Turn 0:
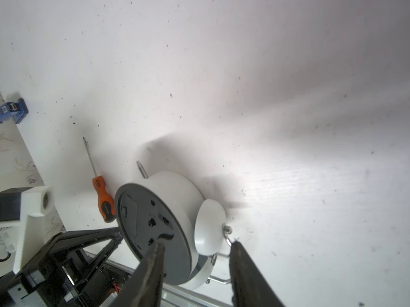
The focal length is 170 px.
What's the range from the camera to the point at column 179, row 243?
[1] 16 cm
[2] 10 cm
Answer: 1
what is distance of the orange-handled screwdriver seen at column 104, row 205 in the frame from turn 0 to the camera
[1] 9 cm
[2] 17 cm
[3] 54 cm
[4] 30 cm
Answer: 4
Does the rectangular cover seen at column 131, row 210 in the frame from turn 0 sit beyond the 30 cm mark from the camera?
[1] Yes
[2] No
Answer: 2
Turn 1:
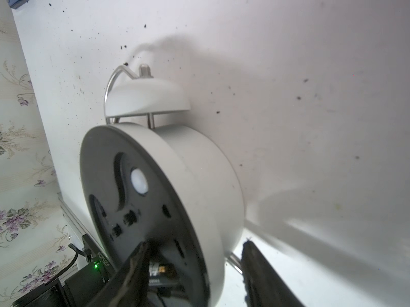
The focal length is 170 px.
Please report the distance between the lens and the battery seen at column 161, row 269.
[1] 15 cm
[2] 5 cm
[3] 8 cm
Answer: 3
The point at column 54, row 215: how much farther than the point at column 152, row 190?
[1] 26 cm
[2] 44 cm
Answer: 2
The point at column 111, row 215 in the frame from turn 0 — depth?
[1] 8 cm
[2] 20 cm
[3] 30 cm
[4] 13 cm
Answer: 3
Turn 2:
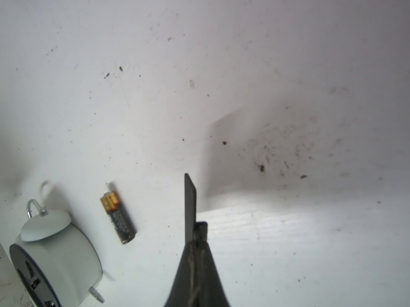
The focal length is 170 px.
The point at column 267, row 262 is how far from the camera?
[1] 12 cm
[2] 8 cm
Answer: 1
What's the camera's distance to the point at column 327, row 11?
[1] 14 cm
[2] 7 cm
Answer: 2
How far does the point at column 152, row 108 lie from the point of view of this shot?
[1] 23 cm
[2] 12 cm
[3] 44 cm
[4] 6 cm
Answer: 2
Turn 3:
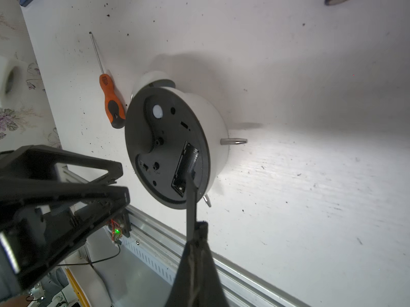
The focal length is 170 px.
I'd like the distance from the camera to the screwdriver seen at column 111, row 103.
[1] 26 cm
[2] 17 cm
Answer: 1
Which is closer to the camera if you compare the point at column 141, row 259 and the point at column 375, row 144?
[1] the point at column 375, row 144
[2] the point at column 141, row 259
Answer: 1
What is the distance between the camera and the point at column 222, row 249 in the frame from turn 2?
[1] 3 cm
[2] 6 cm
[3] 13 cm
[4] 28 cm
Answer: 3
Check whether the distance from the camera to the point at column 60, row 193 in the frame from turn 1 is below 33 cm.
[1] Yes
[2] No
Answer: 2
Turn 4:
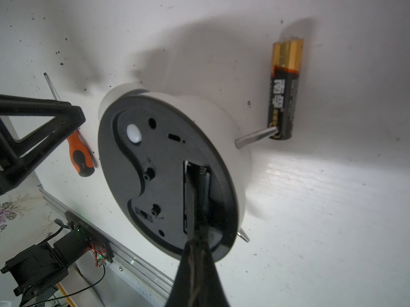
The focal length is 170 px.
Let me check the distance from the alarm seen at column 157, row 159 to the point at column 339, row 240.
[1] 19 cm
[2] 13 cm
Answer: 2
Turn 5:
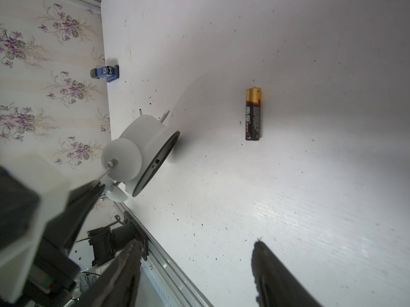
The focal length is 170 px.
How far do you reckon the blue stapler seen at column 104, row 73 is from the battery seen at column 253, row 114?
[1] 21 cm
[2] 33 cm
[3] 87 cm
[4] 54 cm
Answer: 4
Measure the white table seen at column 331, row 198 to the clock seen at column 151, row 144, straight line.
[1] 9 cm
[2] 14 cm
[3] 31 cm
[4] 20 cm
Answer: 4
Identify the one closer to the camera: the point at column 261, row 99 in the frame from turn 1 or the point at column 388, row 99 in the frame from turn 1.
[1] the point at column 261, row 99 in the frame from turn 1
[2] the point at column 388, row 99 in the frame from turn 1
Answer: 2
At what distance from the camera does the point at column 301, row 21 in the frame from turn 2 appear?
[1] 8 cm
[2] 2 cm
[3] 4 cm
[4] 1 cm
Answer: 1
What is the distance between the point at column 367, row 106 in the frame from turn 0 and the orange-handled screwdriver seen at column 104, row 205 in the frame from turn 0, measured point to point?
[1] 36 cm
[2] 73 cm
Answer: 1
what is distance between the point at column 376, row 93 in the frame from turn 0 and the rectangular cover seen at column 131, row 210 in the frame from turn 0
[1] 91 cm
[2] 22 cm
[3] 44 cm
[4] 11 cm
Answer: 2
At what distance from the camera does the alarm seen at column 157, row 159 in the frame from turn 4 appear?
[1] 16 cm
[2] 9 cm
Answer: 2
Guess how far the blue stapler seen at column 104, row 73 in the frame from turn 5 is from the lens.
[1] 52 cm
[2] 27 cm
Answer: 1
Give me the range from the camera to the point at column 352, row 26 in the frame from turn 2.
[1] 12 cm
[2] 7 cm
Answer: 2
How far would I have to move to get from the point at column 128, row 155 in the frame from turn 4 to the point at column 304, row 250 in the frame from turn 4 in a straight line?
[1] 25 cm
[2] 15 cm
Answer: 2
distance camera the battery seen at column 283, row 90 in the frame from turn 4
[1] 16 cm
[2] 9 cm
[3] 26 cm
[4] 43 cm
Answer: 2
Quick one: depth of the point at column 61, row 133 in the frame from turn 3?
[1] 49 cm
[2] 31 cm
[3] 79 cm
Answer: 1
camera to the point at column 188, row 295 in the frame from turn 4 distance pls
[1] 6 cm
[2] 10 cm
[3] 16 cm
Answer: 1
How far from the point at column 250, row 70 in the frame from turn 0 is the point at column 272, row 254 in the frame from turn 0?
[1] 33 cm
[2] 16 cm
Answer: 2
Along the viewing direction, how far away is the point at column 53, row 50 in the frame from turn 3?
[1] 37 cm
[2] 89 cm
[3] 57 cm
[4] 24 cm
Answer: 1
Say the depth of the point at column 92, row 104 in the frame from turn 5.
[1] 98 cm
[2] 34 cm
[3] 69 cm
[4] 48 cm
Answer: 3
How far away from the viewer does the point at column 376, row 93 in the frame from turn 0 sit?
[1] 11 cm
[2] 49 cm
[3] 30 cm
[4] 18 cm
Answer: 1
